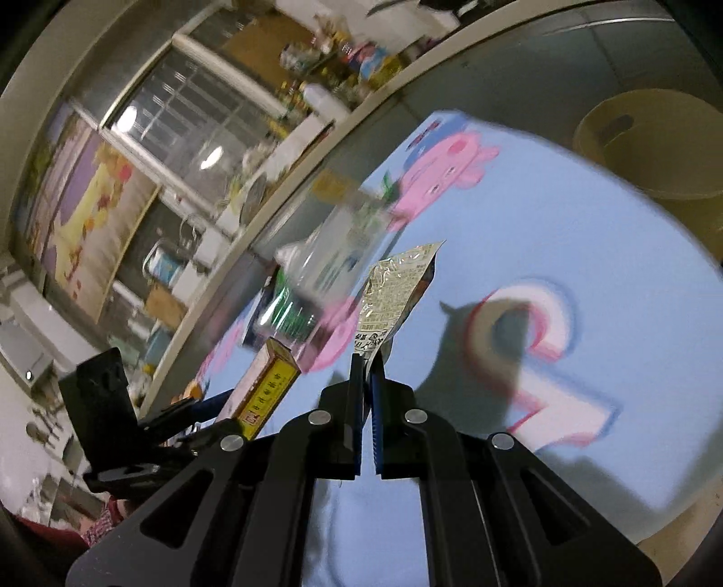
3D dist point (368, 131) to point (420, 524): 100cm
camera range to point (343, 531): 14cm
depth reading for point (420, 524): 11cm
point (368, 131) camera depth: 84cm
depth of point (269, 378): 18cm
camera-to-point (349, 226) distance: 29cm
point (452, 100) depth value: 64cm
